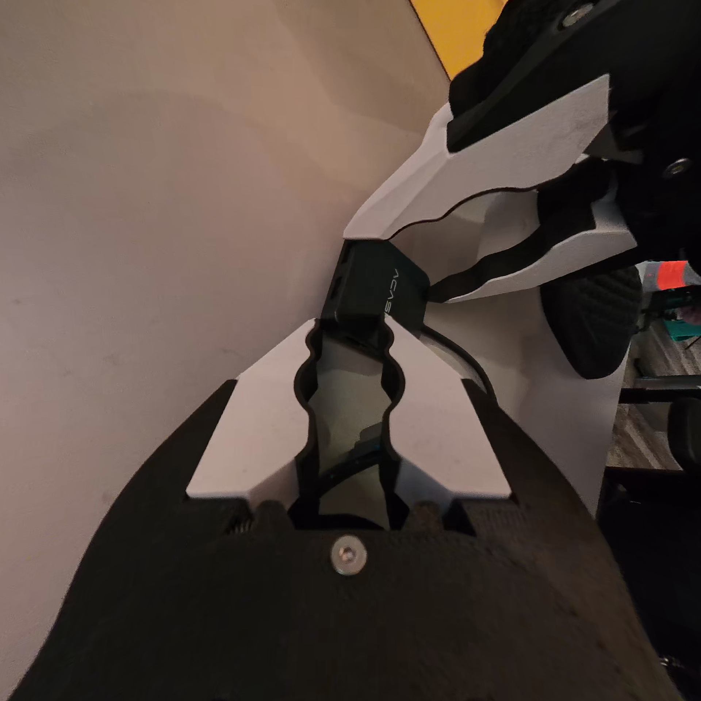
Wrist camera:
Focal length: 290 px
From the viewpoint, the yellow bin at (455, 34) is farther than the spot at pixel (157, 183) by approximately 9.2 centimeters.
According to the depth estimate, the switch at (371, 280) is 15.1 centimeters from the camera.
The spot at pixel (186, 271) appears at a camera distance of 12.9 centimeters.
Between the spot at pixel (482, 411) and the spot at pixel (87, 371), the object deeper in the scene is the spot at pixel (87, 371).
